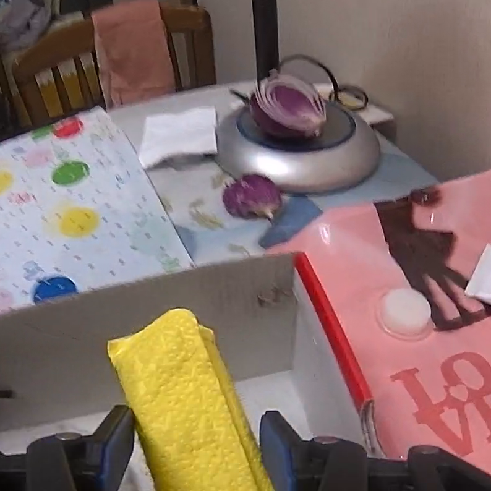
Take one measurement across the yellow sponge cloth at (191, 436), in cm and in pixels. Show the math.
Actual span ≈ 3.5 cm
Opposite edges: (146, 456), (244, 414)
Span in pixels = sqrt((244 - 146)^2 + (456 - 414)^2) = 107 px
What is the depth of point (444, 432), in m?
0.231
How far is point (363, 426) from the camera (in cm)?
16.5
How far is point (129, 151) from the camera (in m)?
0.470
